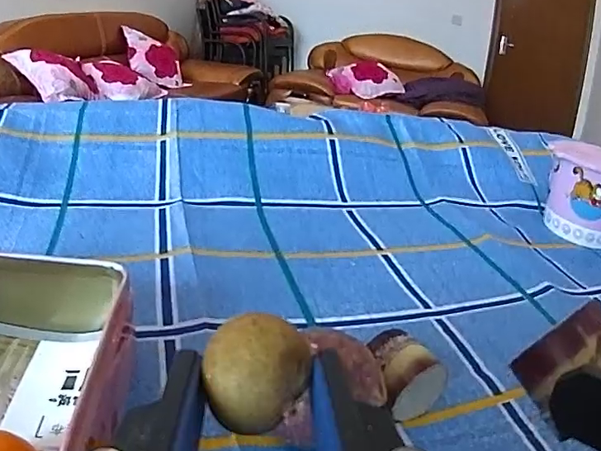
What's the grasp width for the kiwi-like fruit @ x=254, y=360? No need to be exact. 2 centimetres.
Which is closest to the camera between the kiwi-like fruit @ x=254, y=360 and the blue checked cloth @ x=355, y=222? The kiwi-like fruit.
